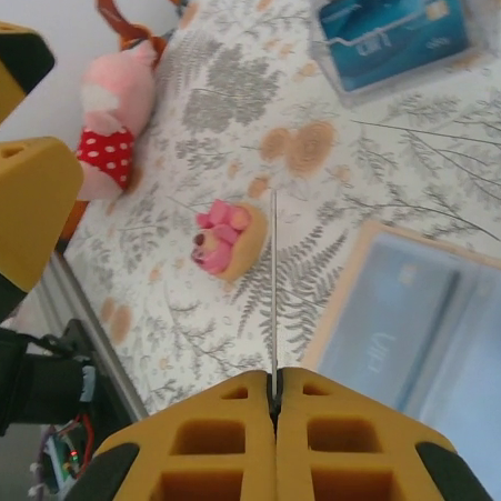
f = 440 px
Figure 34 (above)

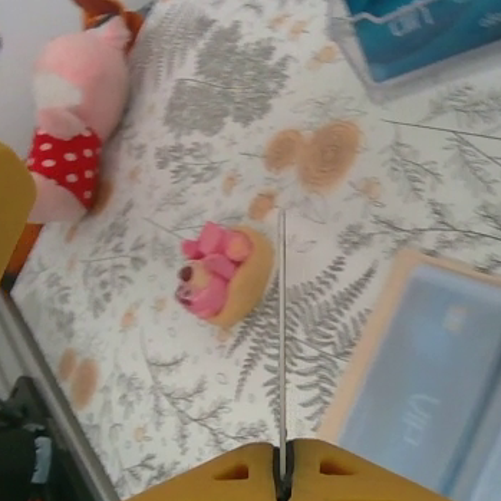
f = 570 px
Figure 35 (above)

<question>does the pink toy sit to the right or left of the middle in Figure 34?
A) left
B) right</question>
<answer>A</answer>
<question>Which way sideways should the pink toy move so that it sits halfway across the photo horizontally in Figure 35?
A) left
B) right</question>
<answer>B</answer>
